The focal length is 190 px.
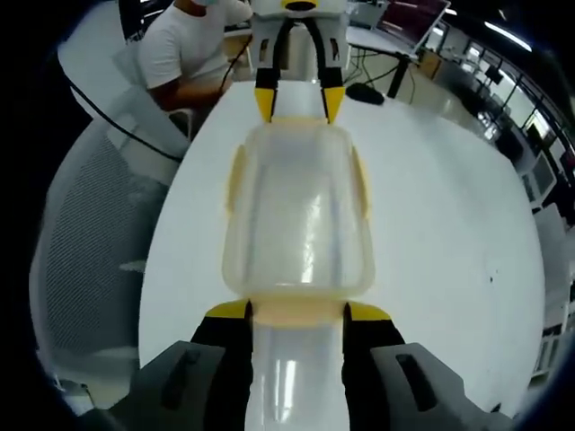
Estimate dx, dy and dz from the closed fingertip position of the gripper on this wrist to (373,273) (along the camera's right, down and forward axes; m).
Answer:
(0.084, 0.011, 0.082)

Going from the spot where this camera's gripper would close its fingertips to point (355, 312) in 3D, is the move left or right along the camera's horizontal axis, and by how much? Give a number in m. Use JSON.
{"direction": "right", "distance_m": 0.022}

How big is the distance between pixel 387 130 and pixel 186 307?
458 millimetres

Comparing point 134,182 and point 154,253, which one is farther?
point 134,182

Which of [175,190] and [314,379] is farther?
[175,190]

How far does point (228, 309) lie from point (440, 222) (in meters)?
0.318

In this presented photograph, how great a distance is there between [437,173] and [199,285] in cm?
43.8

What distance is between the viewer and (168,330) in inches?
6.60

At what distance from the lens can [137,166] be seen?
21.9cm

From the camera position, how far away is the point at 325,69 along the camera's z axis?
143 millimetres

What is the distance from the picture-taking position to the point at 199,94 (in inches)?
18.03

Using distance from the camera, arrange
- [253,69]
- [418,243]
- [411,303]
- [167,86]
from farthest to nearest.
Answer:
[167,86] → [418,243] → [411,303] → [253,69]

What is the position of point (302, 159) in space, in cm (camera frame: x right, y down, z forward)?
(0.8, -6.5, 20.1)

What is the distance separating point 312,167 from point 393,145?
0.221 metres

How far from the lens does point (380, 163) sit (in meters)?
0.286

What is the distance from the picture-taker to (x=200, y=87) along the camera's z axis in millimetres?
459

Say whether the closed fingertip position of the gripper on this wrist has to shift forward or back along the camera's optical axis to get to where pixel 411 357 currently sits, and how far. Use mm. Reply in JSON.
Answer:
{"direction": "back", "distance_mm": 83}

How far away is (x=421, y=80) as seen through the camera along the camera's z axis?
2106 millimetres

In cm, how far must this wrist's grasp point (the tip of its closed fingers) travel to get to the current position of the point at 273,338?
9.6

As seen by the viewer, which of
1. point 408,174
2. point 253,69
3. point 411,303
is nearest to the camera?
point 253,69

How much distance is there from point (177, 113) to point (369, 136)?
2.077 feet

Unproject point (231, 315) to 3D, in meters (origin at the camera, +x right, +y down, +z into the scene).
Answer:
(-0.032, 0.050, 0.085)

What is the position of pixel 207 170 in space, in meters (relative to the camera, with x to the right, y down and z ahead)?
(-0.136, -0.076, 0.269)

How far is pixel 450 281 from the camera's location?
20.3 centimetres

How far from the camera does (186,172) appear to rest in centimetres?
26.7

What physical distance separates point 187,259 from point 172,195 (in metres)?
0.111

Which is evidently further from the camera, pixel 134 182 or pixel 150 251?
pixel 134 182
